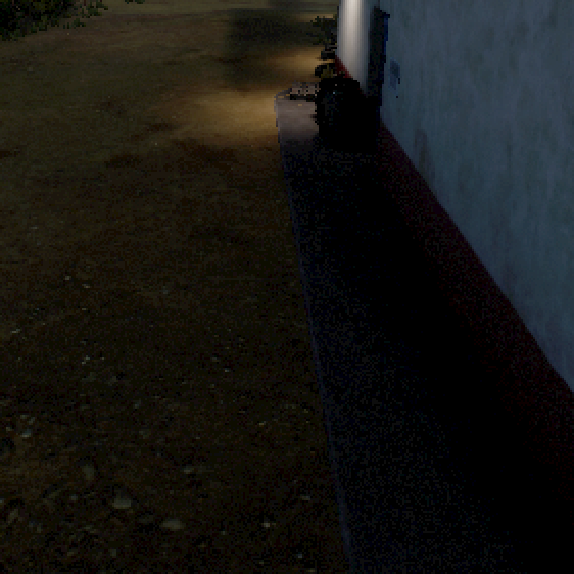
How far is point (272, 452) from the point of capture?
473 centimetres

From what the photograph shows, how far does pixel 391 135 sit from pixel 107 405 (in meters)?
5.24

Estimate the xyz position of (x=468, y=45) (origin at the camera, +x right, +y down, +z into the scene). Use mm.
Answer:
(1562, -2101, 5516)

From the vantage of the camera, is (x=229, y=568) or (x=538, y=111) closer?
(x=229, y=568)

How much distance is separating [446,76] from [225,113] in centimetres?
648

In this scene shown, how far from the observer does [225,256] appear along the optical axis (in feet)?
23.1

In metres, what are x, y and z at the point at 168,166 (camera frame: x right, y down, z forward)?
(-1.77, -1.81, 9.40)

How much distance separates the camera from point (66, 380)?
5195 mm

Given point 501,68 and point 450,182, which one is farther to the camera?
point 450,182

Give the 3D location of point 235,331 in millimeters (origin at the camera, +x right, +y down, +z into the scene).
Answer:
(-471, 353, 5907)

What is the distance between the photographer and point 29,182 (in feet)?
27.9

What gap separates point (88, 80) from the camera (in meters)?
13.7

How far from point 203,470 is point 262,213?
411 cm

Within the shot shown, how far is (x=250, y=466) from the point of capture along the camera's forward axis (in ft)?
15.1

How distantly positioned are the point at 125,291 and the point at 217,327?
109 cm

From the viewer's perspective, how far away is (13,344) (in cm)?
554

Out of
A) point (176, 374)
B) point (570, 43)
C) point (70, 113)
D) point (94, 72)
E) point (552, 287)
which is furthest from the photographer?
point (94, 72)

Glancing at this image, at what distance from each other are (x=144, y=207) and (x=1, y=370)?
10.9ft

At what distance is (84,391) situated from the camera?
16.7 feet

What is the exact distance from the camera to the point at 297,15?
24448mm

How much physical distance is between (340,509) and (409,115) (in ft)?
15.6

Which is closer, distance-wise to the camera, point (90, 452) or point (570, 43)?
point (570, 43)

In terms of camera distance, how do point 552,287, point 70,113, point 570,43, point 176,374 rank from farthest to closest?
1. point 70,113
2. point 176,374
3. point 552,287
4. point 570,43
